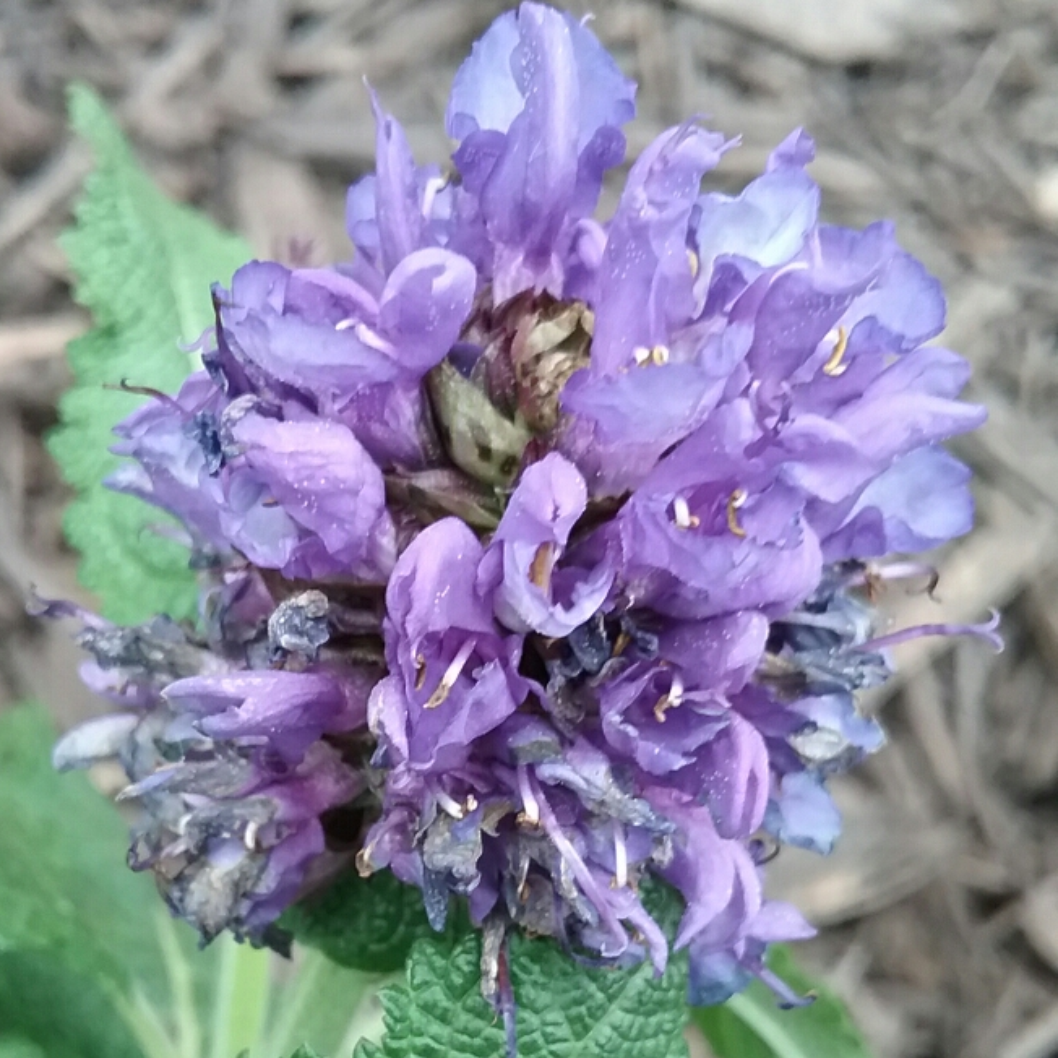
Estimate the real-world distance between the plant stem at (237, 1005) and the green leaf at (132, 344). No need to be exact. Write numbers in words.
Five centimetres
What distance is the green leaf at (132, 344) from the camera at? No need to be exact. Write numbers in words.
Fifteen centimetres
